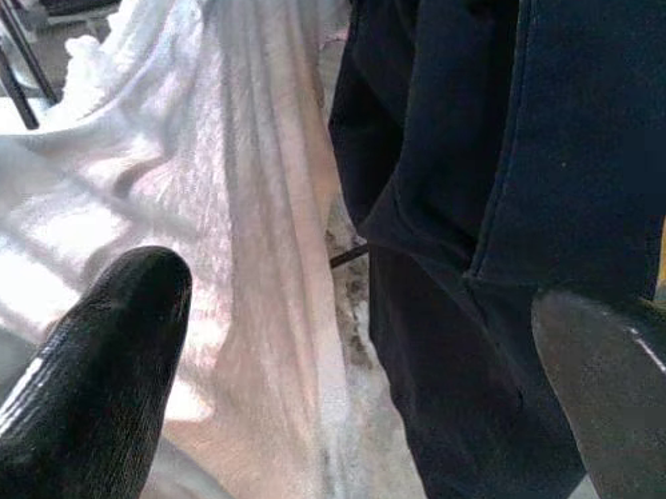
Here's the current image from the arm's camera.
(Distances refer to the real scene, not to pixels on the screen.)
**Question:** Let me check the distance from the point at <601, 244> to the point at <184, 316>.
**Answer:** 110 millimeters

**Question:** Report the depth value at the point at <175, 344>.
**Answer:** 95 millimeters

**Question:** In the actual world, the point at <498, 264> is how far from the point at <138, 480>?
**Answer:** 105 millimeters

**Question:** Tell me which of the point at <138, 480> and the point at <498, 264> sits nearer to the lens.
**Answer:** the point at <138, 480>

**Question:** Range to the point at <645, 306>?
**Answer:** 78 millimeters

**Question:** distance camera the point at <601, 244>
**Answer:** 146 millimeters

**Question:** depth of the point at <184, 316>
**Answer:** 102 millimeters

